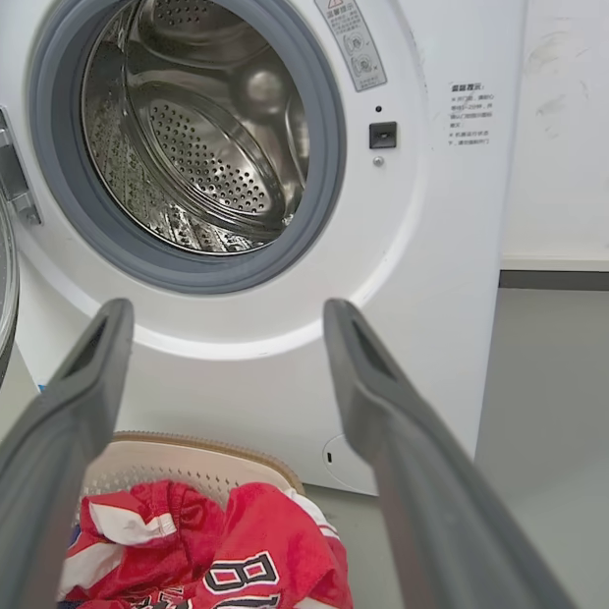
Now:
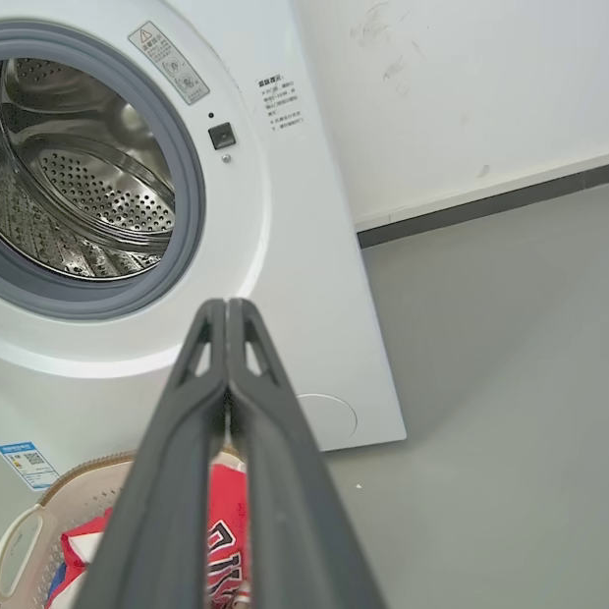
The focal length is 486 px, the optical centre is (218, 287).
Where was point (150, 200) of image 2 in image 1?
[249, 178]
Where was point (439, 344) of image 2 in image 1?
[518, 415]
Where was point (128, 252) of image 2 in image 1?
[212, 226]
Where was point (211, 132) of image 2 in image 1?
[372, 127]
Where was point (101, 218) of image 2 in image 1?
[194, 183]
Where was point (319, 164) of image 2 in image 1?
[487, 196]
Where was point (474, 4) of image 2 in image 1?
out of view
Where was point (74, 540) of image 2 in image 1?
[94, 507]
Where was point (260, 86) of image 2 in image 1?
[453, 91]
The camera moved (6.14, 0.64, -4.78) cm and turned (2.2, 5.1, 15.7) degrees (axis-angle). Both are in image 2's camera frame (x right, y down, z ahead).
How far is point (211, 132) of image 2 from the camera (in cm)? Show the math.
Match in image 1: (372, 127)
Lens distortion: small
Corrected for the turn = (372, 127) rotated by (-2.2, -5.1, -15.7) degrees = (280, 122)
Parallax in x = 280 − 211 = 69 px
Pixels from centre = 280 − 218 = 62 px
Depth = (focal length × move right − pixels from centre × move ahead) / parallax = (486 × 6.14 − 62 × (-4.78)) / 69 = (2984.04 − (-296.36)) / 69 = 3280.4 / 69 = 47.5 cm
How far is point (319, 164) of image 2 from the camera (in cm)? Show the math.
Match in image 1: (487, 196)
Lens distortion: small
Corrected for the turn = (487, 196) rotated by (-2.2, -5.1, -15.7) degrees = (402, 158)
Parallax in x = 402 − 319 = 83 px
Pixels from centre = 402 − 218 = 184 px
Depth = (focal length × move right − pixels from centre × move ahead) / parallax = (486 × 6.14 − 184 × (-4.78)) / 83 = (2984.04 − (-879.52)) / 83 = 3863.56 / 83 = 46.5 cm
